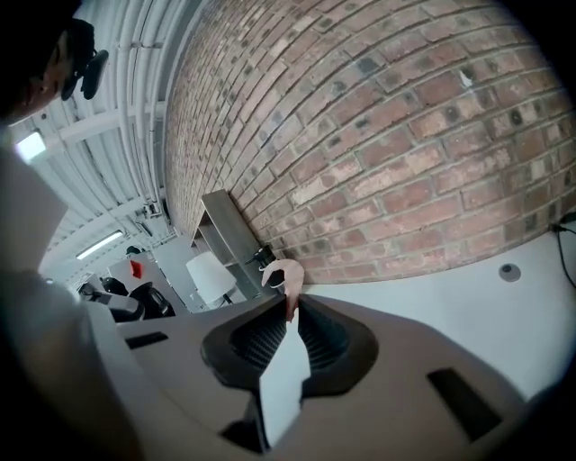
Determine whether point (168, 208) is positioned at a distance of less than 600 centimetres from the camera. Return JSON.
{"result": true}
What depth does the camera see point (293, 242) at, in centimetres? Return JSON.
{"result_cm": 51}
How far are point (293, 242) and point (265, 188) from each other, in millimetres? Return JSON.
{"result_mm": 226}
